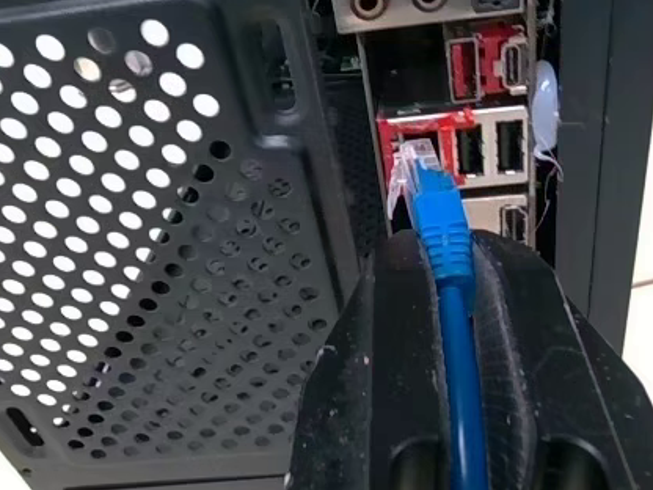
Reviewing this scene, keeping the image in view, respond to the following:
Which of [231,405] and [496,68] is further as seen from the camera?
[231,405]

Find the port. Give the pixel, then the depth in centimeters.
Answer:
[397,138], 13.5 centimeters

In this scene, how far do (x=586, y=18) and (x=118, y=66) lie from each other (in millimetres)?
95

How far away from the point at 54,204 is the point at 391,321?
0.108 metres

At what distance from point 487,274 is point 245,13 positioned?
0.247 feet

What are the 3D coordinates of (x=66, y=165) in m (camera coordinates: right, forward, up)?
(-0.058, 0.143, 0.018)

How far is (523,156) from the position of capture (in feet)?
0.453

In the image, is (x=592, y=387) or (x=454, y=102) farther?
(x=454, y=102)

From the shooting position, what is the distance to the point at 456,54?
12.4 cm

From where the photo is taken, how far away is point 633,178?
13.9 cm

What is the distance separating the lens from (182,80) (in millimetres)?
128

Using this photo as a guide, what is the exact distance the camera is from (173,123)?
0.441ft

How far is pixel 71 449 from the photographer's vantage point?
0.700 ft

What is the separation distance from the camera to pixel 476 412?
2.97 inches

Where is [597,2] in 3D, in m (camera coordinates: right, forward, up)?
(0.053, 0.115, 0.048)

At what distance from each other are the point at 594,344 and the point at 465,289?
0.021m

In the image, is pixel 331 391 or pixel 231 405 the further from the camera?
pixel 231 405

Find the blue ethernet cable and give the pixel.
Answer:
[452,321]

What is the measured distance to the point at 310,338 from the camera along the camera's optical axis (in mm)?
175
